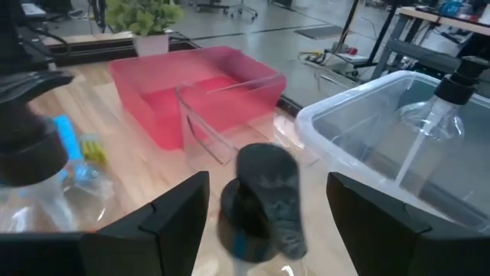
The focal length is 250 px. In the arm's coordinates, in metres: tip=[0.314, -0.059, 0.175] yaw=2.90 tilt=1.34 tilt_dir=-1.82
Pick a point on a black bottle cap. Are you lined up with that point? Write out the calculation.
Black bottle cap: pixel (33, 152)
Spot straight below the gripper: (267, 182)
Error right in the image ~ -0.104 m
Error up in the image ~ 0.006 m
Image right, in the arm's axes = (cos(yaw), sin(yaw)) = (cos(2.90), sin(2.90)) = (-0.971, 0.239)
Image up, in the arm's axes = (-sin(yaw), cos(yaw)) = (-0.239, -0.971)
Move = error right * image right + error up * image up = -0.104 * (-0.971, 0.239) + 0.006 * (-0.239, -0.971) = (0.100, -0.031) m
New position = tip + move = (0.314, -0.059) + (0.100, -0.031) = (0.414, -0.090) m
Length of the move = sqrt(0.100**2 + (-0.031)**2) = 0.105 m
Lined up (within 0.02 m)? 0.105 >= 0.02, so no
